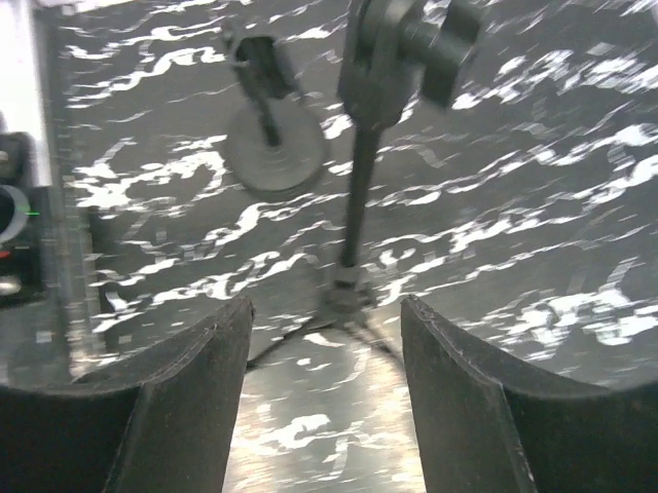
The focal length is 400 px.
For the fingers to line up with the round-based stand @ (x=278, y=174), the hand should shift 0.05 meters left.
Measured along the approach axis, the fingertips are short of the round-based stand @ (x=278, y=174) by 0.25 meters.
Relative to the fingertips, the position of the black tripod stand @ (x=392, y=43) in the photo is higher.
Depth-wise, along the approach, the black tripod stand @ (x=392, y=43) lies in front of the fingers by 0.04 meters.
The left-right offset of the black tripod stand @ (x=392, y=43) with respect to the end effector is 0.02 meters right.
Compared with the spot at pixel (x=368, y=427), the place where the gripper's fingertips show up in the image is higher.
